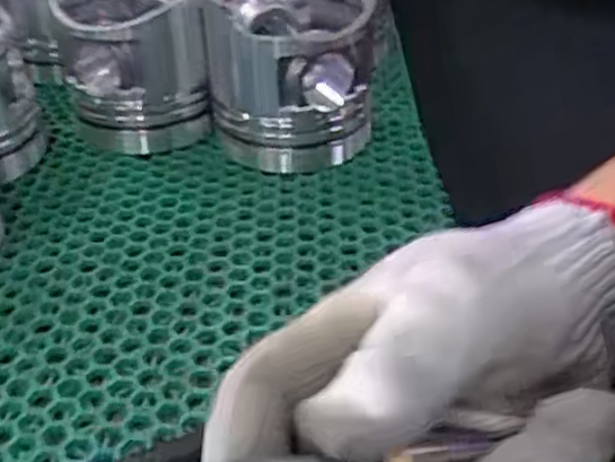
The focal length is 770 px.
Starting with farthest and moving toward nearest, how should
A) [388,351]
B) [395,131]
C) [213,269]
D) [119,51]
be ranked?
[395,131] → [119,51] → [213,269] → [388,351]

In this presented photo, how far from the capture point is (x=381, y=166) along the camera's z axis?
428mm

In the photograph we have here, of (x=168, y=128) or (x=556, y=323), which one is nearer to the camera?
(x=556, y=323)

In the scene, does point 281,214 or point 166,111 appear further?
point 166,111

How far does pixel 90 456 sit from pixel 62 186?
188 mm

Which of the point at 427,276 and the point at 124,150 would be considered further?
the point at 124,150

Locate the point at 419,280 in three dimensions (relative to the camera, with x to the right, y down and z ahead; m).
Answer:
(0.029, 0.013, 0.203)

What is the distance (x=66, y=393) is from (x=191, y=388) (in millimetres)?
49

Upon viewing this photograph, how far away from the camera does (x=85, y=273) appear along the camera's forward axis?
354 mm

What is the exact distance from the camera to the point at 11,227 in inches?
15.09

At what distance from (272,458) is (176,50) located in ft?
0.92

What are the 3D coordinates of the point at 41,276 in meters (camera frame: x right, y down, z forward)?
(-0.125, 0.021, 0.353)

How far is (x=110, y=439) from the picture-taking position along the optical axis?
27.8 cm

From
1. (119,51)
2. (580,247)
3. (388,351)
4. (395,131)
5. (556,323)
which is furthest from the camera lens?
(395,131)

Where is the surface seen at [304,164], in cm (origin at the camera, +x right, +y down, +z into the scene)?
(-0.2, -3.6, 42.5)

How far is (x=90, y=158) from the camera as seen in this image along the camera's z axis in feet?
1.43

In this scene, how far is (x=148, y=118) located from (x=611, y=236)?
270 mm

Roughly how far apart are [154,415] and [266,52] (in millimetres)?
187

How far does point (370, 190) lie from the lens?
41.2 cm

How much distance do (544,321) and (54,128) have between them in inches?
13.61

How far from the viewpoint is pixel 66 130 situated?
0.45 meters

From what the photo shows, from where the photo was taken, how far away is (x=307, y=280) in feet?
1.15

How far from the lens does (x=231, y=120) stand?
0.42 metres
